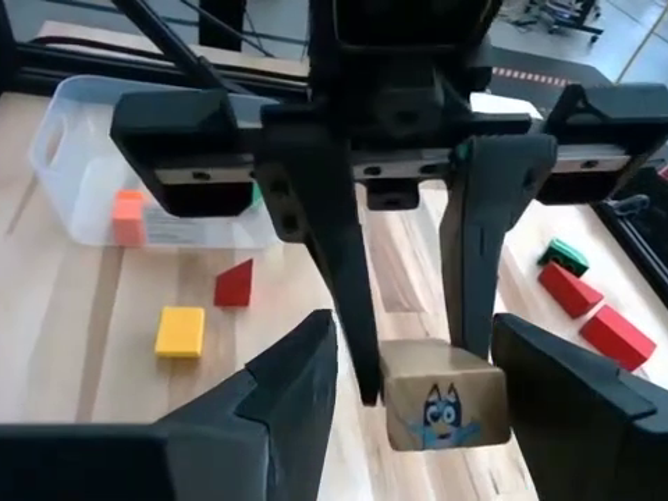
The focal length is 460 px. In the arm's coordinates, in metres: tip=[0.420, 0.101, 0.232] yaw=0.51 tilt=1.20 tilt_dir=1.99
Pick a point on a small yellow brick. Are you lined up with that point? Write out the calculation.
Small yellow brick: pixel (180, 331)
Going straight down, the gripper lands at: (394, 376)
Error right in the picture: about -0.103 m
Error up in the picture: about 0.131 m
Picture right, in the arm's axes = (cos(yaw), sin(yaw)) = (cos(0.51), sin(0.51)) = (0.873, 0.488)
Picture up, in the arm's axes = (-sin(yaw), cos(yaw)) = (-0.488, 0.873)
Move = error right * picture right + error up * picture up = -0.103 * (0.873, 0.488) + 0.131 * (-0.488, 0.873) = (-0.154, 0.064) m
Goal = tip + move = (0.420, 0.101) + (-0.154, 0.064) = (0.266, 0.165) m
Length of the move = sqrt((-0.154)^2 + 0.064^2) = 0.167 m
Lined up (within 0.02 m)? 0.167 >= 0.02, so no
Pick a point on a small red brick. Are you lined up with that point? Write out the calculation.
Small red brick: pixel (233, 283)
Going straight down, the gripper lands at: (394, 376)
Error right in the picture: about -0.079 m
Error up in the picture: about 0.187 m
Picture right, in the arm's axes = (cos(yaw), sin(yaw)) = (cos(0.51), sin(0.51)) = (0.873, 0.488)
Picture up, in the arm's axes = (-sin(yaw), cos(yaw)) = (-0.488, 0.873)
Move = error right * picture right + error up * picture up = -0.079 * (0.873, 0.488) + 0.187 * (-0.488, 0.873) = (-0.160, 0.125) m
Goal = tip + move = (0.420, 0.101) + (-0.160, 0.125) = (0.260, 0.226) m
Length of the move = sqrt((-0.160)^2 + 0.125^2) = 0.203 m
Lined up (within 0.02 m)? 0.203 >= 0.02, so no
